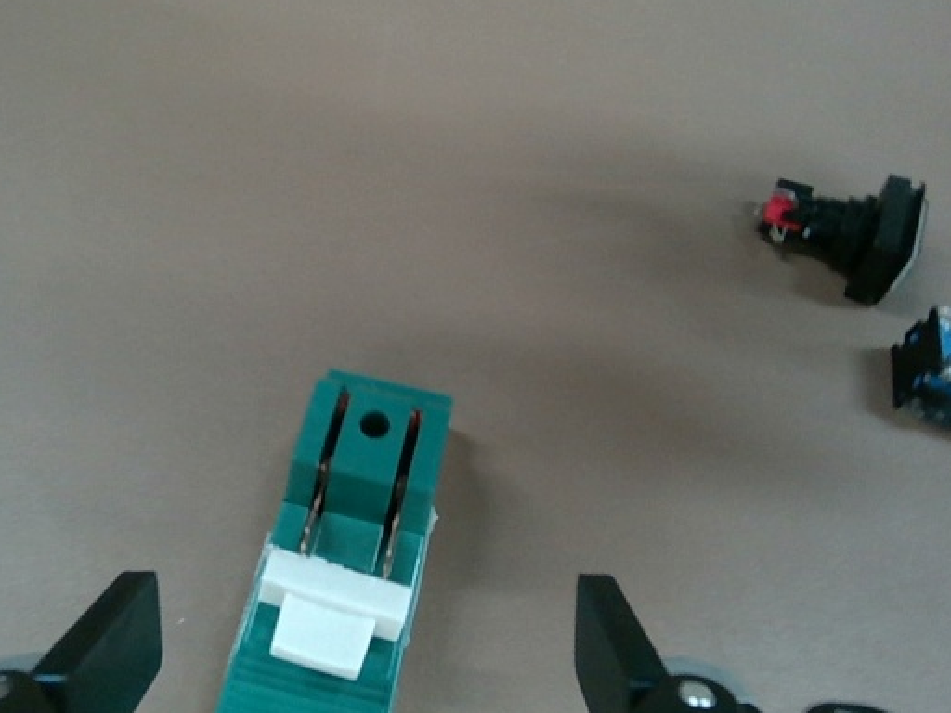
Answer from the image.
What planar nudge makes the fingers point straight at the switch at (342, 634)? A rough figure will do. Left 7 mm; down 9 mm
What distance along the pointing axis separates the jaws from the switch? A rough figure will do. 9 mm
